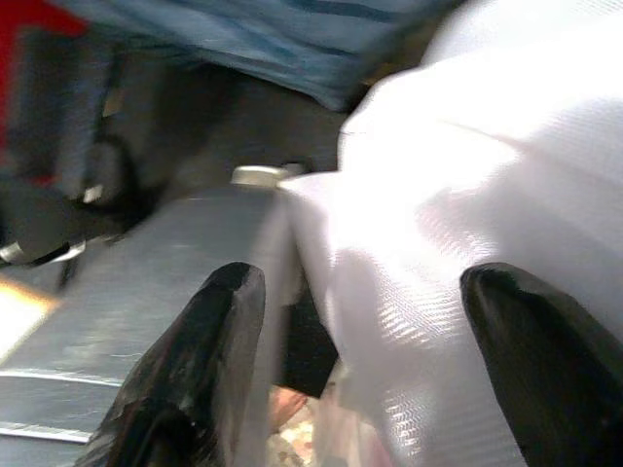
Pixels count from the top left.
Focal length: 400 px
The scene depth at the spot at <530, 436> is 75 millimeters.
From the camera's viewpoint, the closer of the spot at <205, 363> and the spot at <460, 244> is the spot at <205, 363>.
Out of the spot at <241, 289> and the spot at <429, 331>, closest to the camera is the spot at <241, 289>.
